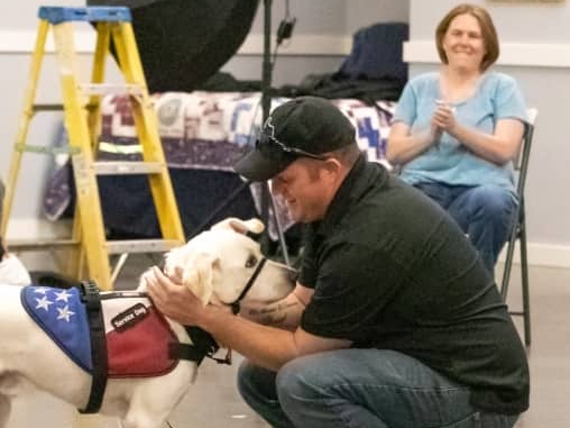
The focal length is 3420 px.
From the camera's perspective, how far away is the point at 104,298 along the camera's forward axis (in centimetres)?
666

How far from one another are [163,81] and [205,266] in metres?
6.34

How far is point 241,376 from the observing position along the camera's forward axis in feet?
23.0

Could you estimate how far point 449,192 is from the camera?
36.8 ft

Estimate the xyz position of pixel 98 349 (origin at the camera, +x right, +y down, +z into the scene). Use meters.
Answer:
(-0.35, 0.26, 6.50)

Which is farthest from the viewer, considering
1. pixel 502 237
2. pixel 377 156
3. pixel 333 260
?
pixel 377 156

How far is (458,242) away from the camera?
666cm

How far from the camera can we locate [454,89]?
11.4 metres

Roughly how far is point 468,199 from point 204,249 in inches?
186

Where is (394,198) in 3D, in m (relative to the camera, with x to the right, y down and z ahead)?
(0.21, -0.03, 6.58)

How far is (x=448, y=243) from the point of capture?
6606 mm

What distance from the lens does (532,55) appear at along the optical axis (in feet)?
51.3

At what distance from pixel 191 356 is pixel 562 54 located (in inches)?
356

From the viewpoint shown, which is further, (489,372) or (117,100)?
(117,100)

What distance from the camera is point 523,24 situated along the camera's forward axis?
619 inches

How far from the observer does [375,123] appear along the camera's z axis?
49.6ft

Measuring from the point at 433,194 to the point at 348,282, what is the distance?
483cm

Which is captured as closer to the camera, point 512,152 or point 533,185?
point 512,152

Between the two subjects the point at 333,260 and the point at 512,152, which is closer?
the point at 333,260

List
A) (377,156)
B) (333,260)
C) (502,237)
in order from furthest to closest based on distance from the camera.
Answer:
(377,156), (502,237), (333,260)

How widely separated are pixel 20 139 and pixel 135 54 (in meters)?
0.77

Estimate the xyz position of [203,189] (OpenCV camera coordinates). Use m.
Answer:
(-0.36, -0.11, 15.19)

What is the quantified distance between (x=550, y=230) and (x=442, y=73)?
4.23m
